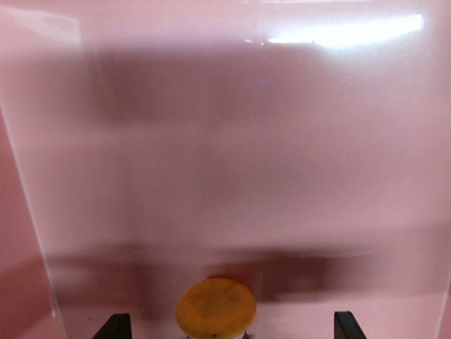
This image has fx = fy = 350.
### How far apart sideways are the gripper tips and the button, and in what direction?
Left 7 millimeters.

